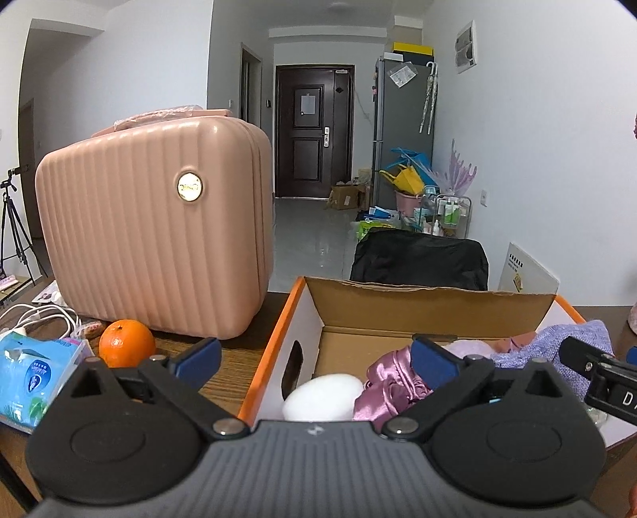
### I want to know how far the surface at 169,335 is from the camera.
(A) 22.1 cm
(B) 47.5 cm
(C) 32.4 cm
(C)

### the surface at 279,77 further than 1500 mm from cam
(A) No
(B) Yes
(B)

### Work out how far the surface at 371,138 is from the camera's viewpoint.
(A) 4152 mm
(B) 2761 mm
(A)

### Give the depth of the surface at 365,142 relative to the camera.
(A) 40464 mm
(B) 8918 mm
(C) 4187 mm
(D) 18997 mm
(C)

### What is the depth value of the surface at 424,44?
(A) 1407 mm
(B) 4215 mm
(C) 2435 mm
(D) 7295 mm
(C)

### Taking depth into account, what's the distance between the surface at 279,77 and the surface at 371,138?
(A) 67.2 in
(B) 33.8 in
(A)

